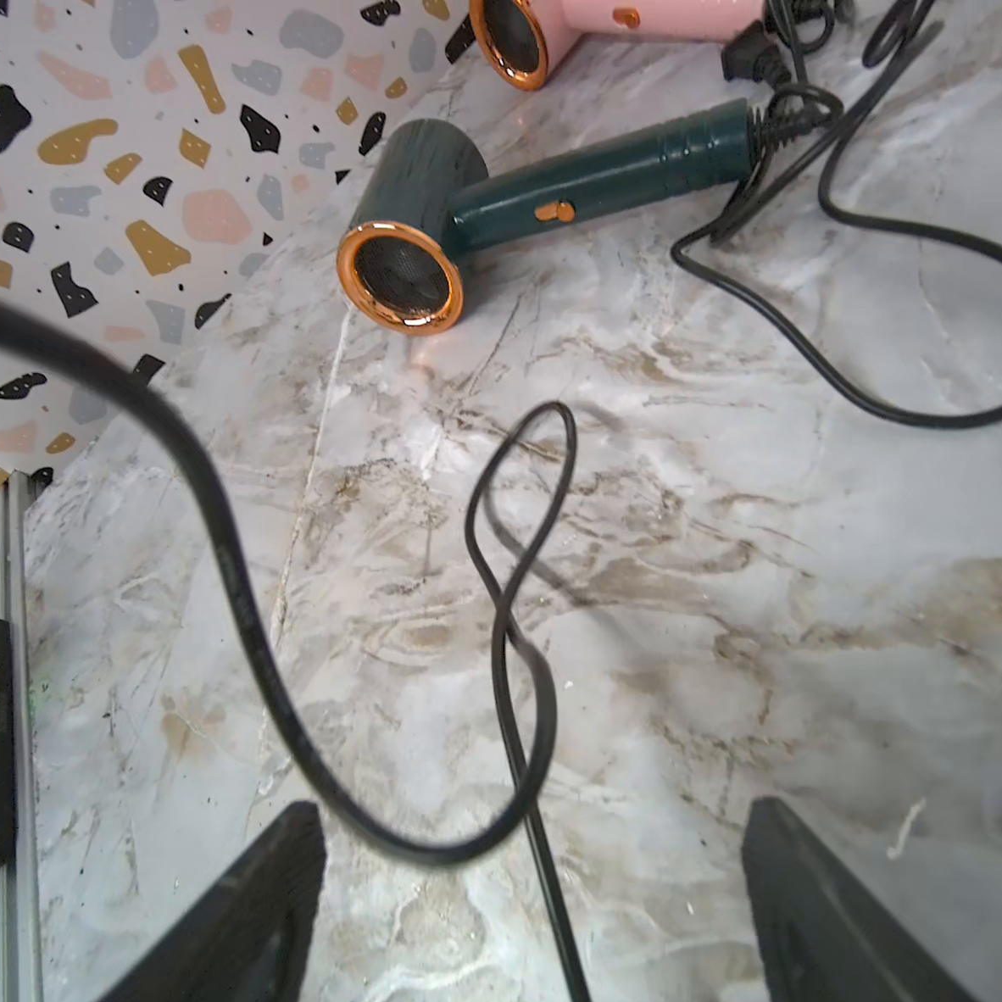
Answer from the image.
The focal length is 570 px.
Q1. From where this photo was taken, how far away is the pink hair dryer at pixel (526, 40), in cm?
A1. About 44.2 centimeters.

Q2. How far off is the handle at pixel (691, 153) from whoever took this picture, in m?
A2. 0.282 meters or so.

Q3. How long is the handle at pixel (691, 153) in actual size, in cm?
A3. Best guess, 16.3 centimeters.

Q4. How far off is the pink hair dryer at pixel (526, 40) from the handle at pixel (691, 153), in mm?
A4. About 251 millimeters apart.

